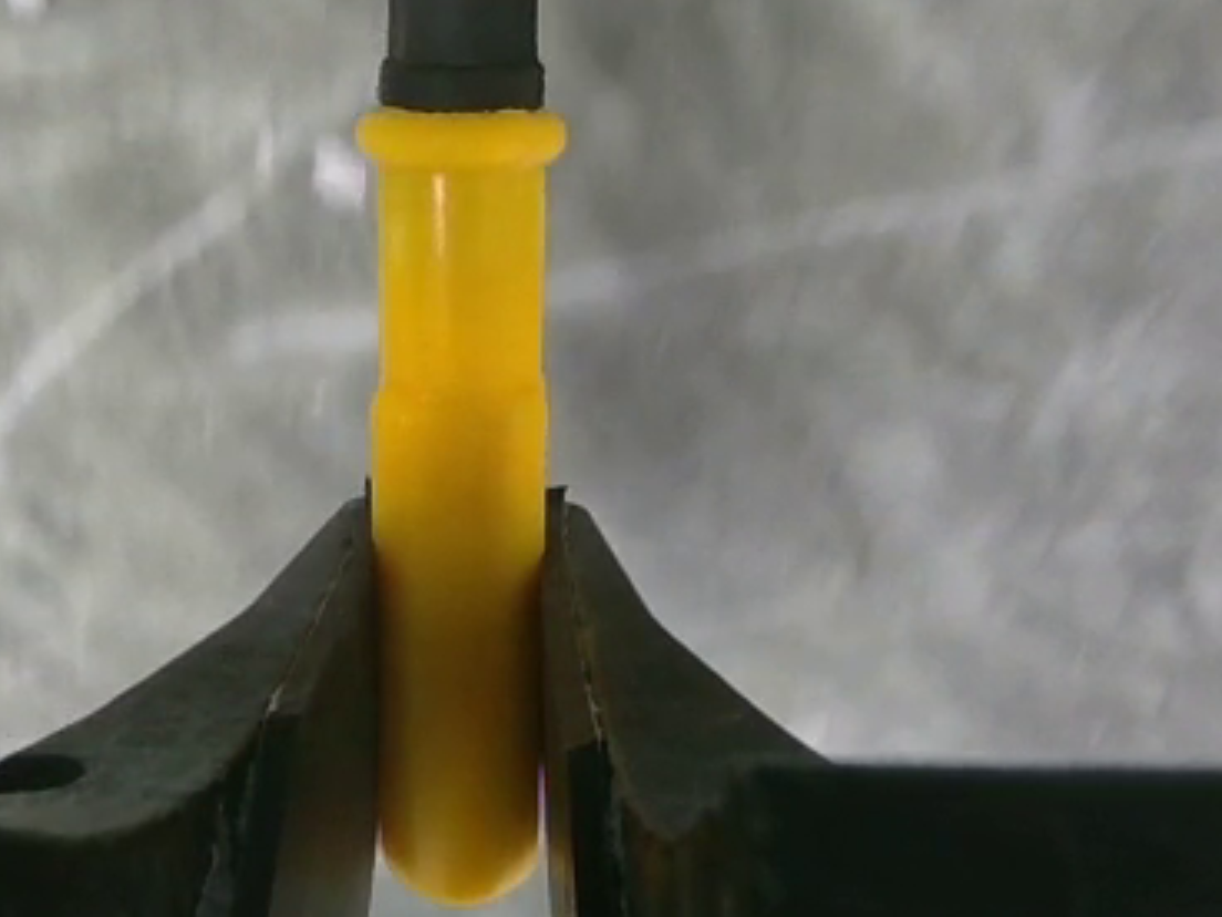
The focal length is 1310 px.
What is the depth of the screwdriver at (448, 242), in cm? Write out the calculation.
Actual span ≈ 1.5 cm
Edges: (380, 242), (542, 242)
Span in pixels = 542 − 380 = 162 px
Depth = focal length × actual span ÷ span in pixels = 1310 × 1.5 ÷ 162 = 12.1 cm
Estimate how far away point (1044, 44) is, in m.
0.171
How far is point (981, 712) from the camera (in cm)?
24.7
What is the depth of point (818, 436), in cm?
20.8
